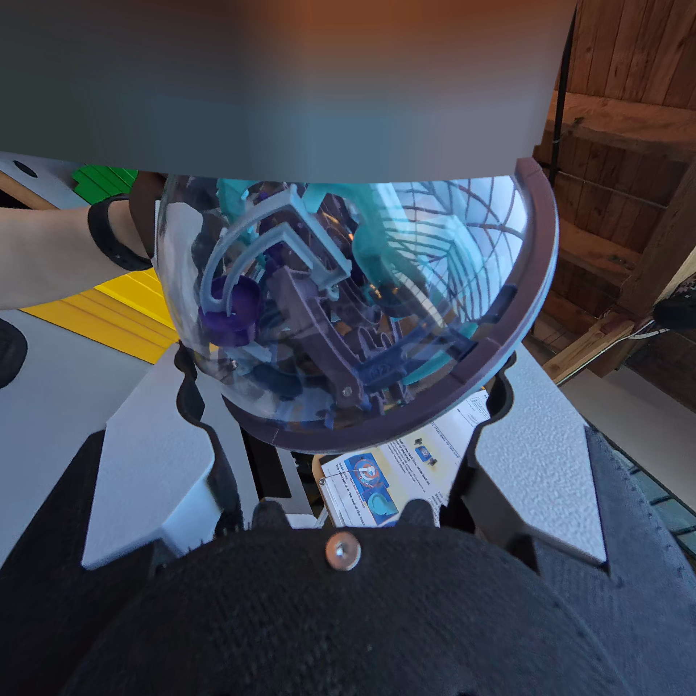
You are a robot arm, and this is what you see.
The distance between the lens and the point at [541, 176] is 9.6 cm.
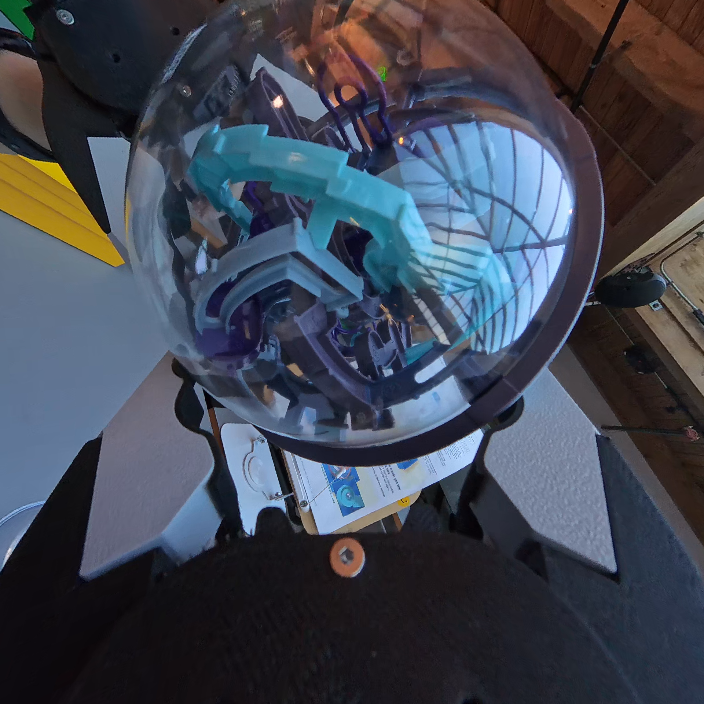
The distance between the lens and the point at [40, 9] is 12.1 cm.
